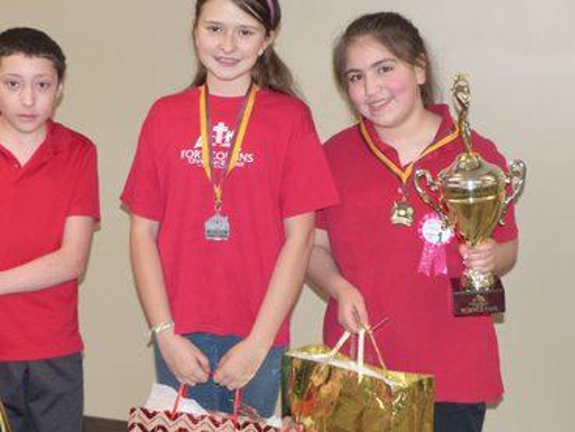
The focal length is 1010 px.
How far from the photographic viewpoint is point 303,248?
2.25m

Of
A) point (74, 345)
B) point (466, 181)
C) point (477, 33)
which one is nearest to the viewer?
point (466, 181)

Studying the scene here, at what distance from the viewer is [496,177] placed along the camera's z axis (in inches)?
83.4

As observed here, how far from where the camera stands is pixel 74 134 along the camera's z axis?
2.60m

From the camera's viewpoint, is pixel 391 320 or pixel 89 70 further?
pixel 89 70

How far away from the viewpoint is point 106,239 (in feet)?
11.9

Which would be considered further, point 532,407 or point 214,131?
point 532,407

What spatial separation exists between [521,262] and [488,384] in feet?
3.58

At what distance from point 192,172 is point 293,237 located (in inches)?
10.5

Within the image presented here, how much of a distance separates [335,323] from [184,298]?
373 mm

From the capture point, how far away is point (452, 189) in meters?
2.10

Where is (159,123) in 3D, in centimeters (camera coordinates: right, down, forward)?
(-29, -21, 229)

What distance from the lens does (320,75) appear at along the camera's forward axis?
11.1ft

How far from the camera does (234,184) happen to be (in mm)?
2229

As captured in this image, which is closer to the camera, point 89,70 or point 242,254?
point 242,254

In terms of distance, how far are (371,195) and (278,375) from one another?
458 millimetres

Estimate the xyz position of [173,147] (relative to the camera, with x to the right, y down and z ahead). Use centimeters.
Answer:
(-25, -15, 225)

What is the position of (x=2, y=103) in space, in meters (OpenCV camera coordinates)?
(-0.70, -0.27, 2.44)

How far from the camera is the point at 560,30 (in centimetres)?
317

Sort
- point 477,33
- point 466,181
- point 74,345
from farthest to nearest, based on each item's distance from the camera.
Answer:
point 477,33
point 74,345
point 466,181

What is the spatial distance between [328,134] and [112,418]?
4.36 ft

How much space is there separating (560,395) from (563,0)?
1.26 m

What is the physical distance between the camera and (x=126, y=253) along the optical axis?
3.63 m
